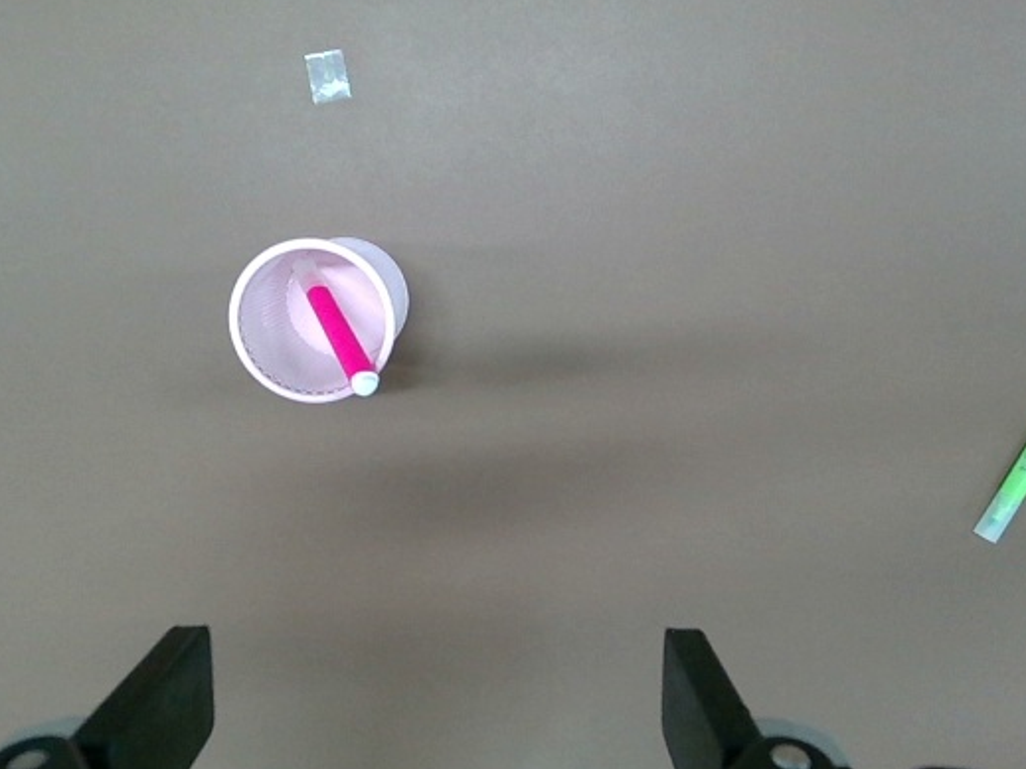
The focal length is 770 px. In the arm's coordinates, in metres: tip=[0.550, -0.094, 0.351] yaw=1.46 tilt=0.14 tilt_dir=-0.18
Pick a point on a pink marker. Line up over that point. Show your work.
Pink marker: at (356, 366)
Going straight down, the gripper lands at: (478, 329)
Offset right in the image ≈ -0.063 m
Offset up in the image ≈ 0.002 m
Image right, in the arm's axes = (cos(yaw), sin(yaw)) = (cos(1.46), sin(1.46)) = (0.111, 0.994)
Image up, in the arm's axes = (-sin(yaw), cos(yaw)) = (-0.994, 0.111)
Move = offset right · image right + offset up · image up = -0.063 · (0.111, 0.994) + 0.002 · (-0.994, 0.111) = (-0.009, -0.062) m
Target = tip + move = (0.550, -0.094) + (-0.009, -0.062) = (0.541, -0.156) m
Length of the move = √((-0.009)² + (-0.062)²) = 0.063 m
Lined up to begin with (within 0.02 m)? 0.063 ≥ 0.02, so no
